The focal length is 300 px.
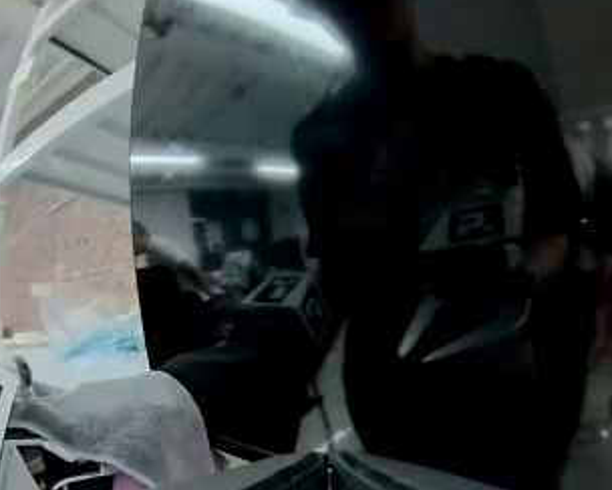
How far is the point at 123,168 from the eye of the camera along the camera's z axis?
69.5 cm

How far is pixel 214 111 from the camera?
0.665 ft

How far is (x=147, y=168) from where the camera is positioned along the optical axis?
0.803 feet

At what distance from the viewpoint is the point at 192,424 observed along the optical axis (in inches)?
7.34

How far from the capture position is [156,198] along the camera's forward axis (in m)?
0.237

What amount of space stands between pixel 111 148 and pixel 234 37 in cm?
53.2

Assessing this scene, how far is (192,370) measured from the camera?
0.678ft

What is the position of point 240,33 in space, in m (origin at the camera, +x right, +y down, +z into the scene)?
(-0.045, -0.144, 0.191)

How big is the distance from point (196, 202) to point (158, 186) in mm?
52

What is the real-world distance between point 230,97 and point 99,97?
0.368m

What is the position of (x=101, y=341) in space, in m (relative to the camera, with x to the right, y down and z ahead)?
(-0.291, 0.125, 0.374)

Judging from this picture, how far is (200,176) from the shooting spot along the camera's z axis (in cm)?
20.9

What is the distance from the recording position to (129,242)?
1246mm

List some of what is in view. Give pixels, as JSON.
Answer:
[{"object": "TV screen", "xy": [443, 186]}]
